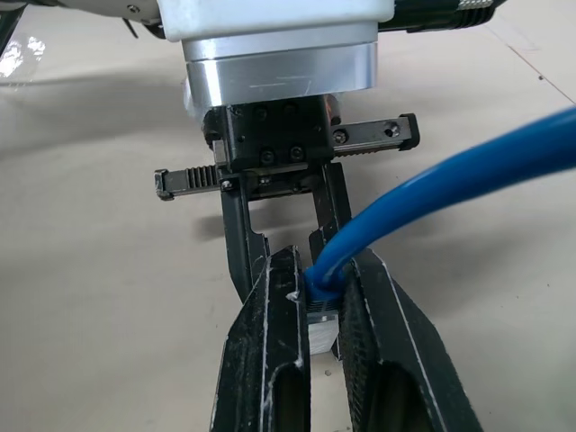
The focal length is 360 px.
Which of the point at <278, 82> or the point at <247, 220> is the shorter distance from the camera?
the point at <278, 82>
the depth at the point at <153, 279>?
about 154 millimetres
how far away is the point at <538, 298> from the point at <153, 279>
about 160 millimetres
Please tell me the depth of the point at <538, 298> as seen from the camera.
about 142 millimetres
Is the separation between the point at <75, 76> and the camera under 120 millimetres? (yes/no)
no
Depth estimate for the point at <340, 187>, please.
about 130 millimetres
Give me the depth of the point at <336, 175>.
about 131 millimetres
